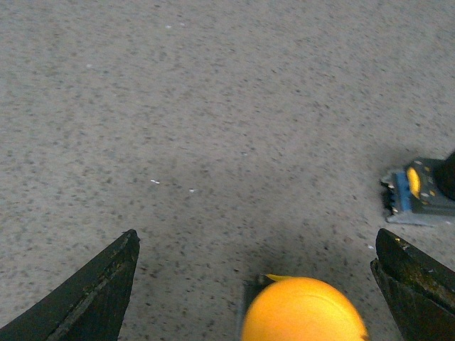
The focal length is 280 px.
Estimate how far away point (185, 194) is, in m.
0.174
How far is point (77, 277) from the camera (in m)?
0.074
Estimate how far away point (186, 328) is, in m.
0.145
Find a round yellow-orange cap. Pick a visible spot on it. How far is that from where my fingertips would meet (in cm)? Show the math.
Where the fingertips would meet: pixel (252, 234), depth ≈ 10.2 cm
Round yellow-orange cap: pixel (297, 308), depth ≈ 8.2 cm
Ahead = object depth - fingertip depth = 8.2 - 10.2 = -2.0 cm
Right of the fingertips ≈ 1.2 cm
Down from the fingertips ≈ 1.8 cm
Total distance = √(ahead² + right² + down²) = √((-2.0)² + 1.2² + 1.8²) = 2.9 cm
